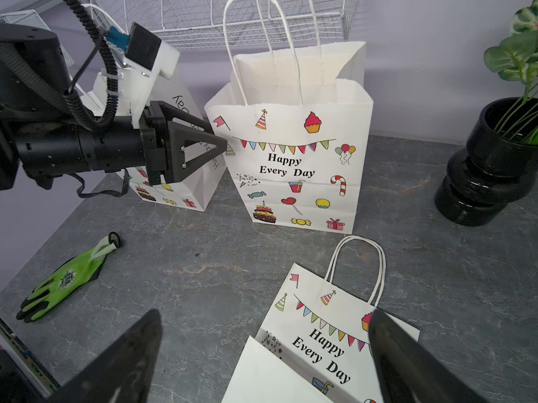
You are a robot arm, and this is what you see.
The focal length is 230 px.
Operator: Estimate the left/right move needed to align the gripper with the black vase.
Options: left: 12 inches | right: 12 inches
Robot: right: 12 inches
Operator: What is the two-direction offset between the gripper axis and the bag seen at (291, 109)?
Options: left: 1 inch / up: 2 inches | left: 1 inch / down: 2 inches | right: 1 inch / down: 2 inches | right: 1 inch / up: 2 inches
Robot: right: 1 inch / up: 2 inches
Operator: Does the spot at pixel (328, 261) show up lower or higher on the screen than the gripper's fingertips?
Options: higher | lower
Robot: higher
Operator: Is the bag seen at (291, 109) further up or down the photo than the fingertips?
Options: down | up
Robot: up
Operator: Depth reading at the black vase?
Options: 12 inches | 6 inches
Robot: 12 inches
